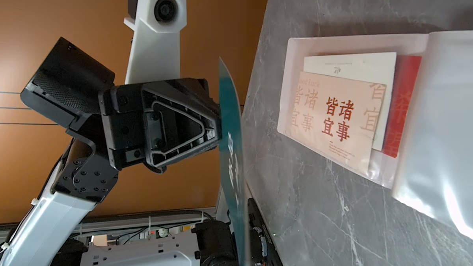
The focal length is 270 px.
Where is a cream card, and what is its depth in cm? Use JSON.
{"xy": [337, 105], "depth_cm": 33.0}
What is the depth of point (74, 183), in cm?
30.6
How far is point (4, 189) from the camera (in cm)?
66.9
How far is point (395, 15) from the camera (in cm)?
29.0
